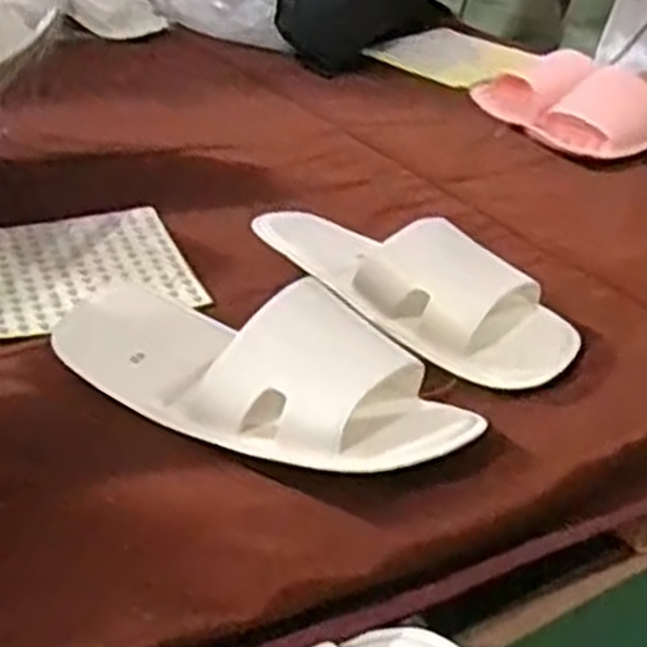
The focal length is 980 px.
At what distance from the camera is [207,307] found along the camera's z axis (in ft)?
2.33

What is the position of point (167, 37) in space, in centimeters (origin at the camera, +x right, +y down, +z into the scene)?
(-20.2, -36.4, 126.7)

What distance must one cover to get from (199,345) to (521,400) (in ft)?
0.69

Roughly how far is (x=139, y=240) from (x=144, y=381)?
0.677 ft

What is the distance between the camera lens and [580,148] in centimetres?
96.1

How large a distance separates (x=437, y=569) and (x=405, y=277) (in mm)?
199

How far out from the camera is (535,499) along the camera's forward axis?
1.916 feet

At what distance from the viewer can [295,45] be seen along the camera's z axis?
1.24m

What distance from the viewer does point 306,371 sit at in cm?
54.6

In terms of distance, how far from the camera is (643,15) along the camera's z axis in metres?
1.40

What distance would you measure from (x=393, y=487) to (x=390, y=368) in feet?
0.23

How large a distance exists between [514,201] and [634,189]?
0.11 meters

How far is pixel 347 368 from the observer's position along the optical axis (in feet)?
1.80

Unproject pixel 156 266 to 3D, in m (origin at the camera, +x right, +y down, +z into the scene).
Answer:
(-0.129, -0.043, 0.748)

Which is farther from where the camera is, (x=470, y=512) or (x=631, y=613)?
(x=631, y=613)

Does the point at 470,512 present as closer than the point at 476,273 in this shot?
Yes

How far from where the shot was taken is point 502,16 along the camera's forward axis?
2.40 meters

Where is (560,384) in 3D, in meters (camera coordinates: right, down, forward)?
(0.154, 0.041, 0.652)

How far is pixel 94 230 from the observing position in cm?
79.2

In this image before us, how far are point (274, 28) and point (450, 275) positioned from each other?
0.70 m
